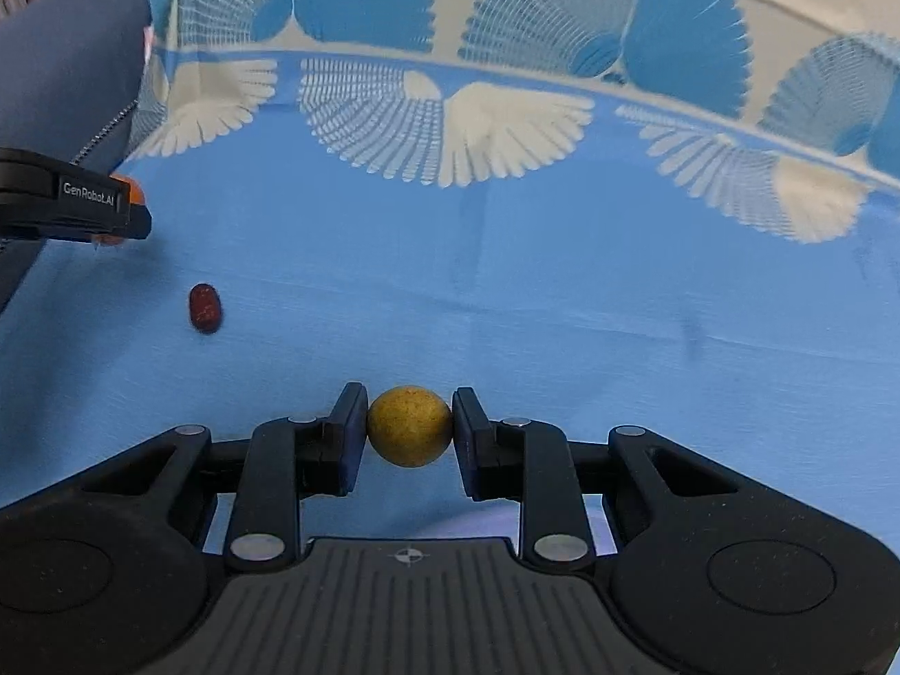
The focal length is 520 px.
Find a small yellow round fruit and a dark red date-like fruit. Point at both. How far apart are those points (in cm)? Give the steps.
Small yellow round fruit: at (409, 420), depth: about 13.1 cm
Dark red date-like fruit: at (206, 314), depth: about 30.1 cm
Offset in the image plane: about 12.7 cm
Depth offset = 30.1 - 13.1 = 17.0 cm
Total distance = sqrt(offset in the image plane^2 + depth offset^2) = sqrt(12.7^2 + 17.0^2) = 21.2 cm
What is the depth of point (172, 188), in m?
0.408
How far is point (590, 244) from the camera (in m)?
0.342
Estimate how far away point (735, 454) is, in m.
0.237
